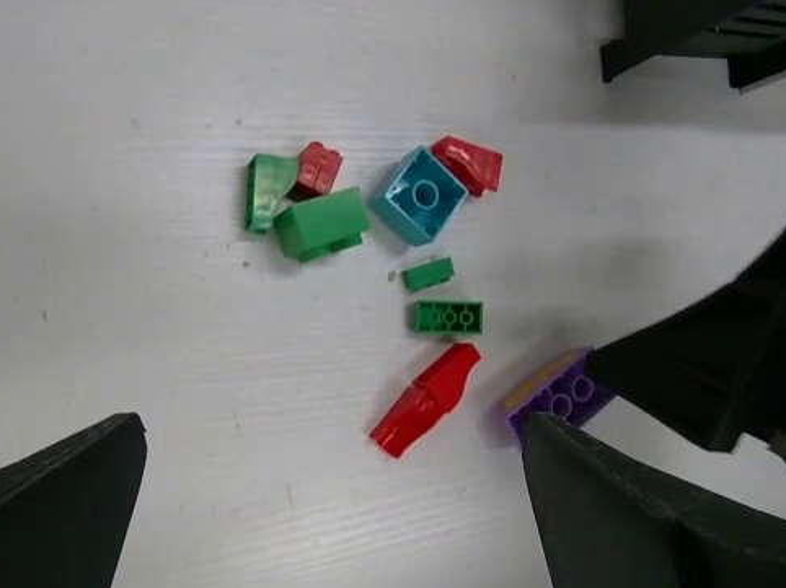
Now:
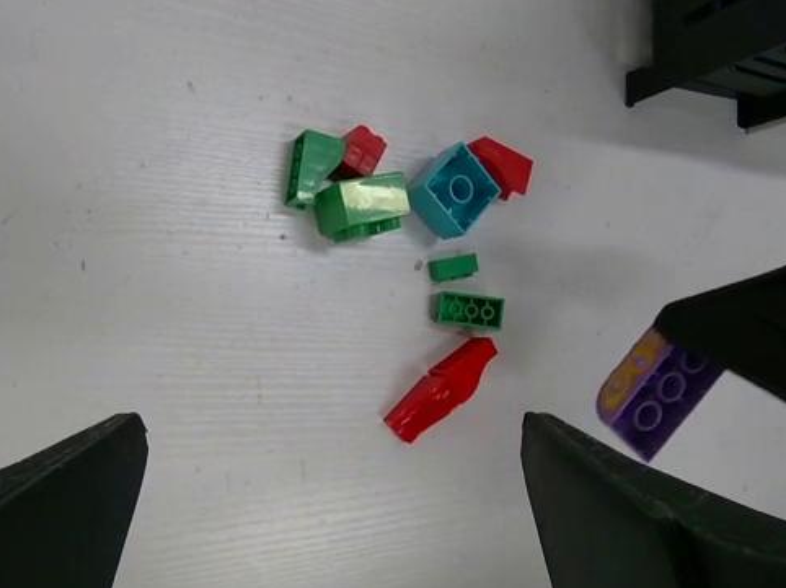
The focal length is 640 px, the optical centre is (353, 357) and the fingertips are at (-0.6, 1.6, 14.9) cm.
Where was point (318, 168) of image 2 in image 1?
[273, 192]
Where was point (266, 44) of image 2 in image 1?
[209, 70]
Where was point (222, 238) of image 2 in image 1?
[183, 273]
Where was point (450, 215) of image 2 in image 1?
[416, 223]
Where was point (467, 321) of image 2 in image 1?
[446, 329]
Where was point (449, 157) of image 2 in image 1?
[409, 163]
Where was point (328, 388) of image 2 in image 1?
[308, 411]
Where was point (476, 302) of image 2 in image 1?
[454, 308]
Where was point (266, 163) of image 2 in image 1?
[221, 191]
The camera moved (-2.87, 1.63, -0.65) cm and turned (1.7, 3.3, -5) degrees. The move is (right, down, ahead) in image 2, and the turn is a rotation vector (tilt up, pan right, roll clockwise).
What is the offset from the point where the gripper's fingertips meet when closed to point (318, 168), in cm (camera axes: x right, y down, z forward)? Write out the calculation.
Same point in image 1: (273, 192)
Lens distortion: small
Without the rotation = (273, 192) rotated by (-1.7, -3.3, 5) degrees = (250, 203)
Shift in x = 250 - 318 = -68 px
Pixels from centre = 250 - 353 = -103 px
Depth = (focal length × move right - pixels from centre × move ahead) / shift = (640 × (-2.87) - (-103) × (-0.65)) / (-68) = (-1836.8 - 66.95) / (-68) = -1903.75 / (-68) = 28.0 cm
Right of the camera = (x - centre x) × depth / focal length = (318 - 353) × 28.0 / 640 = -1.5 cm
Down from the camera = (y - centre y) × depth / focal length = (168 - 357) × 28.0 / 640 = -8.3 cm
From the fingertips = (right, down, depth) - fingertips = (-1.5, -8.3, 28.0) - (-0.6, 1.6, 14.9) = (-0.9, -9.9, 13.1) cm
Between the fingers? no
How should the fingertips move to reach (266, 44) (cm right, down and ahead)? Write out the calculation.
Same point in image 1: (209, 70)
Lens distortion: small
Without the rotation = (209, 70) rotated by (-1.7, -3.3, 5) degrees = (197, 76)
Shift in x = 197 - 266 = -69 px
Pixels from centre = 197 - 353 = -156 px
Depth = (focal length × move right - pixels from centre × move ahead) / shift = (640 × (-2.87) - (-156) × (-0.65)) / (-69) = (-1836.8 - 101.4) / (-69) = -1938.2 / (-69) = 28.1 cm
Right of the camera ≈ -3.9 cm
Down from the camera ≈ -13.9 cm
From the fingertips = (right, down, depth) - fingertips = (-3.9, -13.9, 28.1) - (-0.6, 1.6, 14.9) = (-3.3, -15.5, 13.2) cm
Between the fingers? no
